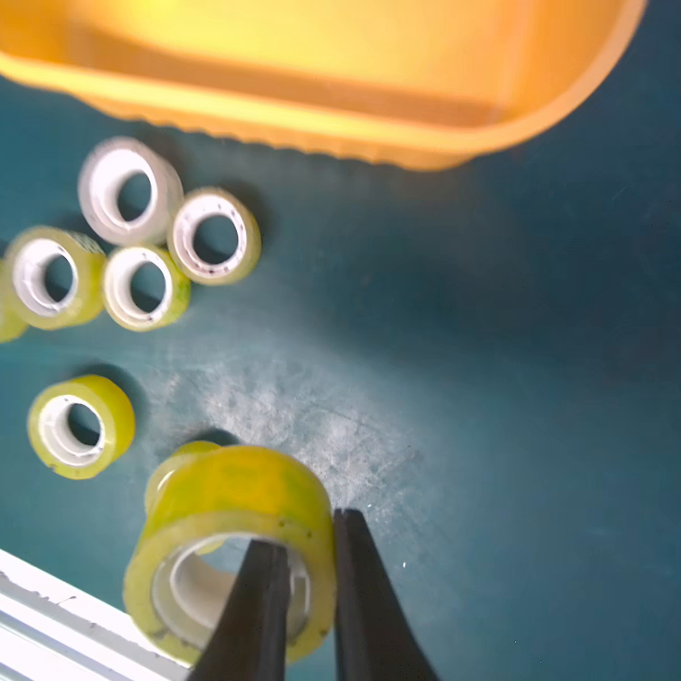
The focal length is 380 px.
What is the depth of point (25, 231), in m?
0.209
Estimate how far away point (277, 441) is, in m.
0.199
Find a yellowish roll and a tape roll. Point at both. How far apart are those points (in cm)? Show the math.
Yellowish roll: pixel (39, 244), depth ≈ 19.3 cm
Tape roll: pixel (76, 459), depth ≈ 19.6 cm
Offset in the image plane ≈ 10.4 cm
Depth offset = 19.6 − 19.3 = 0.3 cm
Distance = √(offset in the image plane² + depth offset²) = √(10.4² + 0.3²) = 10.4 cm
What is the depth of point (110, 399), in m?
0.196
